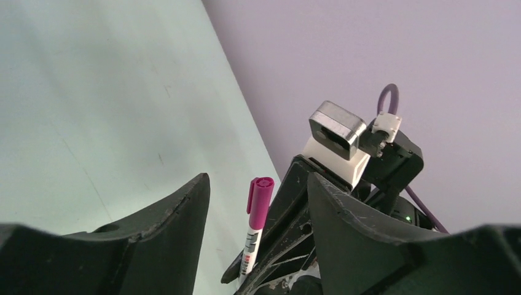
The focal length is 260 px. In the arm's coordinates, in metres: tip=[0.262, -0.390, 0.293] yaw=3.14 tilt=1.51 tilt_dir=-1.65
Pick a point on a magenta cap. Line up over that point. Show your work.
Magenta cap: at (263, 184)
Going straight down, the gripper lands at: (67, 251)
Offset right in the picture ≈ 0.009 m
Offset up in the picture ≈ 0.001 m
Picture right, in the arm's axes = (cos(yaw), sin(yaw)) = (cos(3.14), sin(3.14)) = (-1.000, 0.002)
Picture up, in the arm's axes = (-sin(yaw), cos(yaw)) = (-0.002, -1.000)
Move = offset right × picture right + offset up × picture up = 0.009 × (-1.000, 0.002) + 0.001 × (-0.002, -1.000) = (-0.009, -0.001) m
Target = tip + move = (0.262, -0.390) + (-0.009, -0.001) = (0.253, -0.391) m
Distance to move = √((-0.009)² + (-0.001)²) = 0.009 m
Lined up before moving (within 0.02 m)? 0.009 < 0.02, so yes
